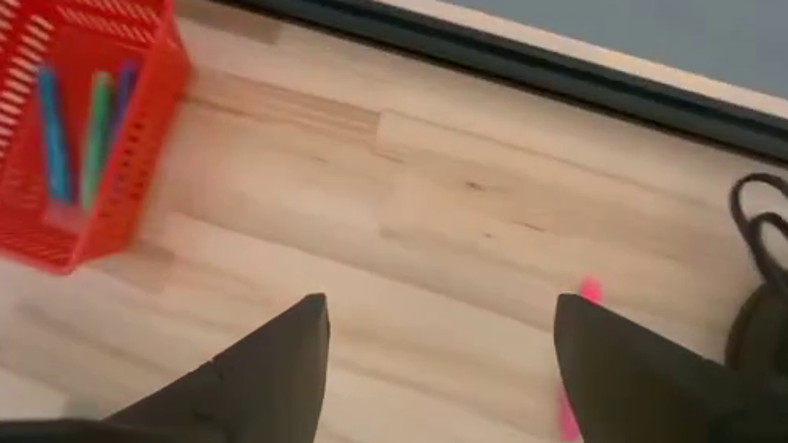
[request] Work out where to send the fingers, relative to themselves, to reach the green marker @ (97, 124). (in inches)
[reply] left: 7.5 / up: 0.3 / forward: 8.4
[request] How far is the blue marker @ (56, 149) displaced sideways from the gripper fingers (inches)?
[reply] left: 8.5
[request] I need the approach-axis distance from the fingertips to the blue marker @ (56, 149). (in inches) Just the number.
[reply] 8.1
